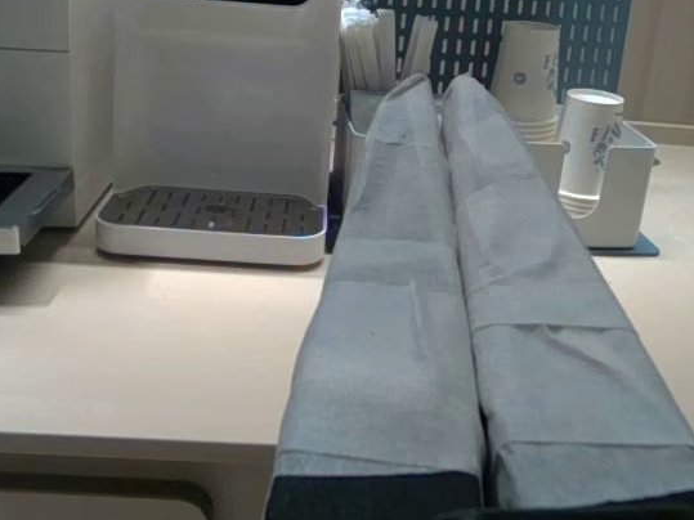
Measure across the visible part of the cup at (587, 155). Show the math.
Physical span ≈ 10.0 cm
Edges: (584, 199), (594, 89)
Apparent span = √((594 - 584)² + (199 - 89)²) = 110 px
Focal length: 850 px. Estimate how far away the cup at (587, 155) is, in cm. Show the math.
Distance = focal length · physical span / apparent span = 850 · 10.0 / 110 = 77.3 cm
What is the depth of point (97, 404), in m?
0.50
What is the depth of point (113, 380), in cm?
52.3
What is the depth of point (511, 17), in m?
0.85
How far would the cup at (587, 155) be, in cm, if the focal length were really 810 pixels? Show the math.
Distance = focal length · physical span / apparent span = 810 · 10.0 / 110 = 73.6 cm
